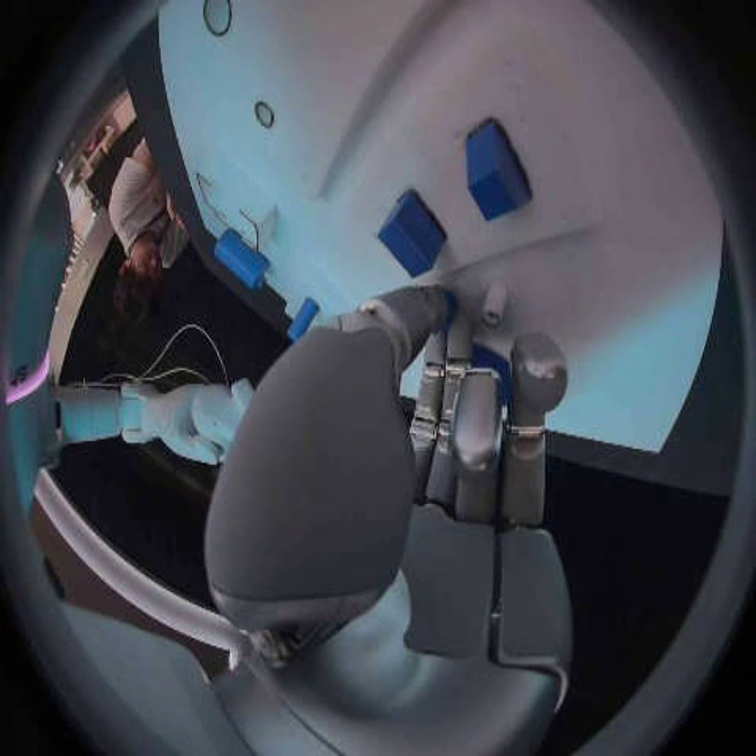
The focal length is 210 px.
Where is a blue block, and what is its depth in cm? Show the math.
Position in the image: (410, 232)
Opposite edges: (392, 209), (435, 260)
Size in the image = √((435 - 392)² + (260 - 209)²) = 67 px
Real size ≈ 2.0 cm
Depth = focal length · real size / size in the image = 210 · 2.0 / 67 = 6.3 cm
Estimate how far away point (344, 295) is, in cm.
17.1
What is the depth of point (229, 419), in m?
0.28
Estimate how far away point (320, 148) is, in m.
0.07
